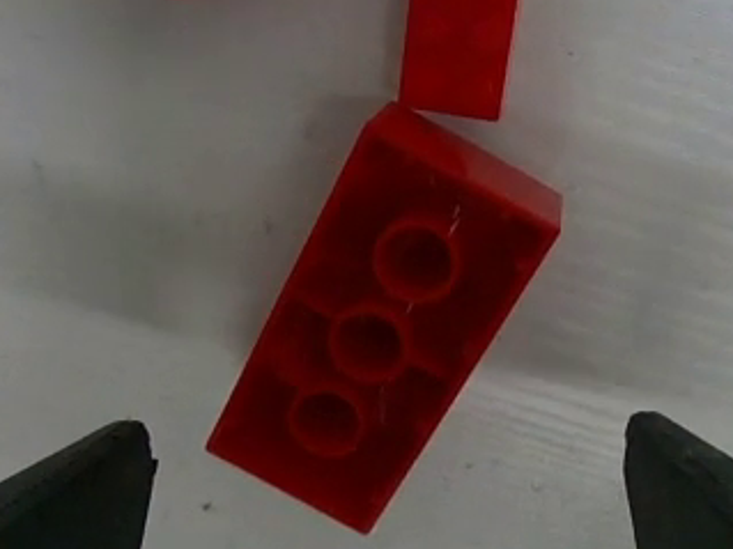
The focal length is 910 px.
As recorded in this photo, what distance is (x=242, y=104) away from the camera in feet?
0.505

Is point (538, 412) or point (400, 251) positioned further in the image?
point (538, 412)

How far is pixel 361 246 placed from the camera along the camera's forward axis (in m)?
0.138

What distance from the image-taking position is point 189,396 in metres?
0.177

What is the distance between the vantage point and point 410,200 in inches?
5.27

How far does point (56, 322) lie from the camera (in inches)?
6.96

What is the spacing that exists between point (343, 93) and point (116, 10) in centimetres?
4.0

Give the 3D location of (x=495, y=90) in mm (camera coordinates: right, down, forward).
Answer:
(19, -27, 136)

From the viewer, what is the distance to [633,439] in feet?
0.459

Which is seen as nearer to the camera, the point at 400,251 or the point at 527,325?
the point at 400,251

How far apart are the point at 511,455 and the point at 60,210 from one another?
9.4 cm

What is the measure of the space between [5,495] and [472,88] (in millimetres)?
85

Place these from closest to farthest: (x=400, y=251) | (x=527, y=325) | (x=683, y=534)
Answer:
(x=683, y=534), (x=400, y=251), (x=527, y=325)

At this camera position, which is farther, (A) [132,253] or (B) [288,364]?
(A) [132,253]

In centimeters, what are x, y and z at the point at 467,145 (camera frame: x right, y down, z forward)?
(1.6, -2.0, 14.2)

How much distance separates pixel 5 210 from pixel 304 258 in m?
0.066

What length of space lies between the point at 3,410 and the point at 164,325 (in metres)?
0.043

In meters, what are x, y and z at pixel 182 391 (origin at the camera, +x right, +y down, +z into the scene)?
(-0.035, 0.023, 0.177)

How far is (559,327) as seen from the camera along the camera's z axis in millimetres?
157

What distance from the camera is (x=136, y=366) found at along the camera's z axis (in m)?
0.177

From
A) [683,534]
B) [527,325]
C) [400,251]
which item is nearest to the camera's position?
[683,534]

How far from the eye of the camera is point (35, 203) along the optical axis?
168mm

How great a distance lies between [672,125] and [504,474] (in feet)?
0.233
